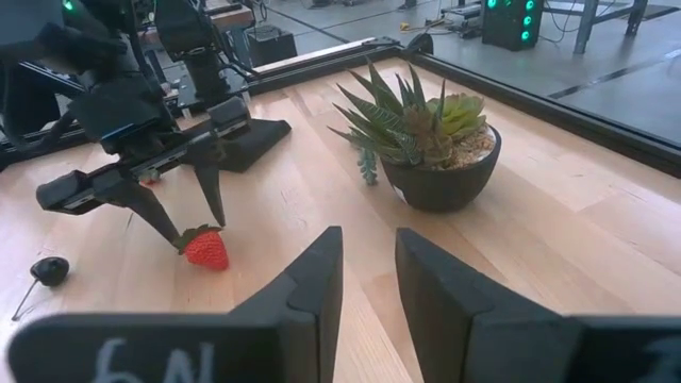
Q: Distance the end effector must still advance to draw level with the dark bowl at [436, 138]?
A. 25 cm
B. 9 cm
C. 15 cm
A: C. 15 cm
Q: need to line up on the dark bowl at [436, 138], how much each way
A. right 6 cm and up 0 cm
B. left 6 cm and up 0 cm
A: A. right 6 cm and up 0 cm
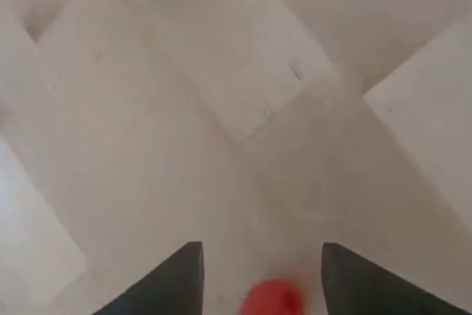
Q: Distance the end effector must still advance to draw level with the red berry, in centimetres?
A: 2 cm.
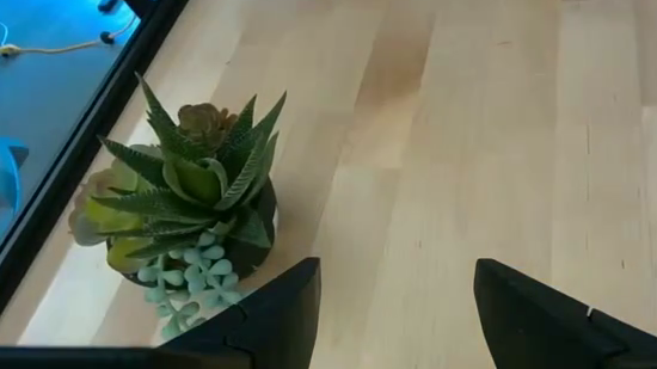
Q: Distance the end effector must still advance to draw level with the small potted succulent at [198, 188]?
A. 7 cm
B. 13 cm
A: A. 7 cm
